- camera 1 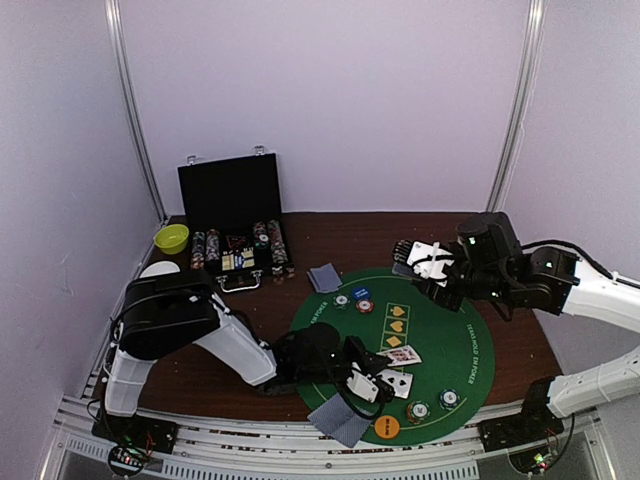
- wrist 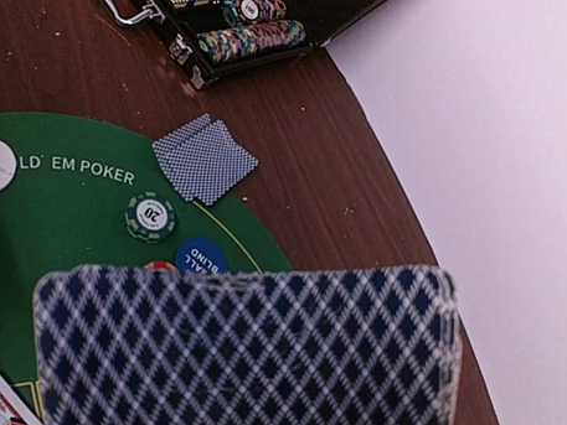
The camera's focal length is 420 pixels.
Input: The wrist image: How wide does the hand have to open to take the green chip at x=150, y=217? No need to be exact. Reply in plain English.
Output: Around 4 centimetres across.
